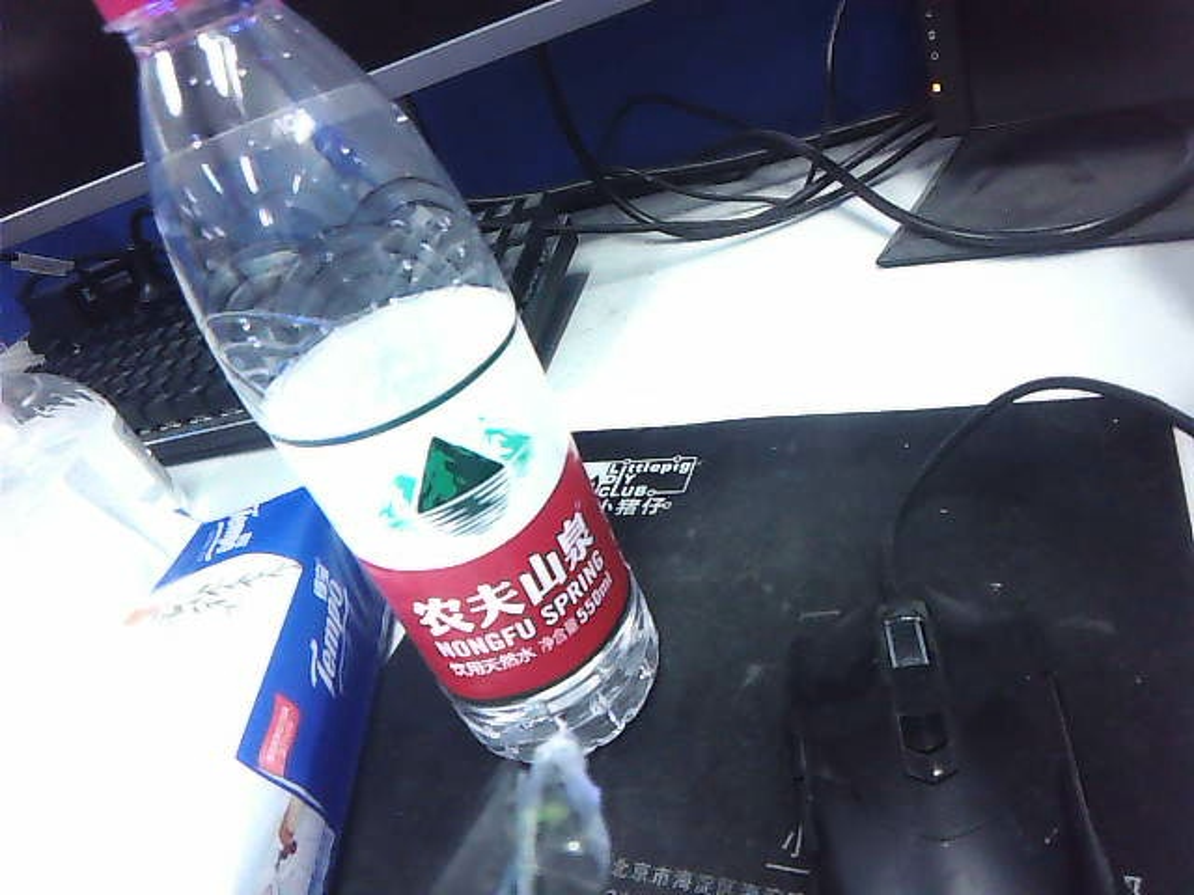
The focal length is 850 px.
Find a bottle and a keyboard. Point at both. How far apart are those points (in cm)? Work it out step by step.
Bottle: pixel (346, 293), depth ≈ 16.0 cm
Keyboard: pixel (135, 345), depth ≈ 57.2 cm
Difference in the image plane ≈ 27.0 cm
Depth difference = 57.2 - 16.0 = 41.2 cm
Distance = √(difference in the image plane² + depth difference²) = √(27.0² + 41.2²) = 49.3 cm
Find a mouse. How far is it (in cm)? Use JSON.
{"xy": [939, 774], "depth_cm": 18.2}
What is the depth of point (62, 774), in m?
0.23
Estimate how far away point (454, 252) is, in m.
0.17
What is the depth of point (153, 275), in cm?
62.4
